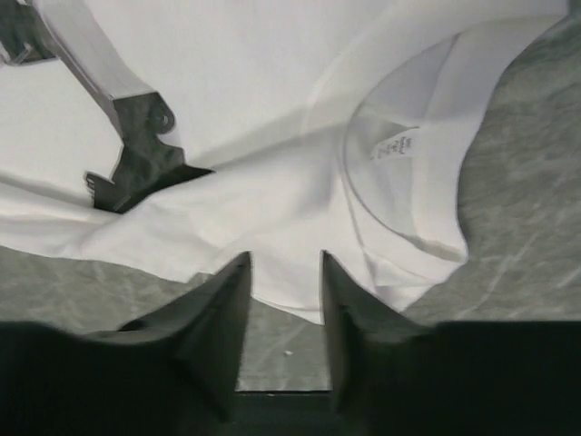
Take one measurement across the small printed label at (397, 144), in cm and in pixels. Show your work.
Physical size ≈ 2.4 cm
Endpoints: (373, 148), (414, 142)
Size in the image = √((414 − 373)² + (148 − 142)²) = 41 px
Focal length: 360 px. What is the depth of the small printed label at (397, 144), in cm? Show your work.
Distance from the camera = focal length × physical size / size in the image = 360 × 2.4 / 41 = 21.1 cm
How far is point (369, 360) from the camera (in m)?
0.060
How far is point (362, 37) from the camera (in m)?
0.185
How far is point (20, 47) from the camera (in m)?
0.214
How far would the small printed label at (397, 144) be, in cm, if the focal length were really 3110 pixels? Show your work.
Distance from the camera = focal length × physical size / size in the image = 3110 × 2.4 / 41 = 182.0 cm
